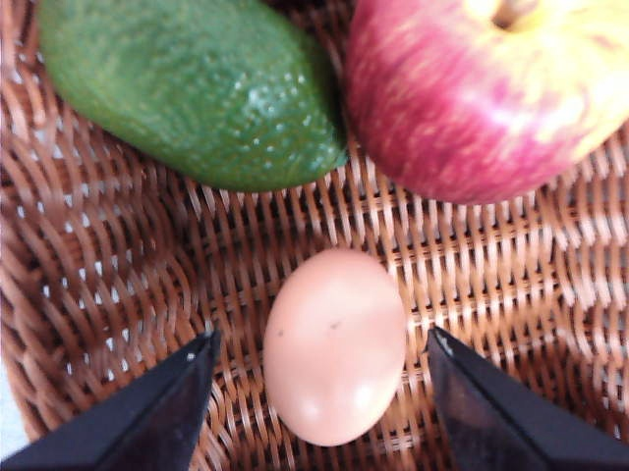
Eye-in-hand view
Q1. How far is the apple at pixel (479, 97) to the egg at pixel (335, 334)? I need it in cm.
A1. about 7.0 cm

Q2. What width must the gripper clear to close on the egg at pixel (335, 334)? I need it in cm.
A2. about 4.2 cm

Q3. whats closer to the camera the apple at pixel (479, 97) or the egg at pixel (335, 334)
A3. the apple

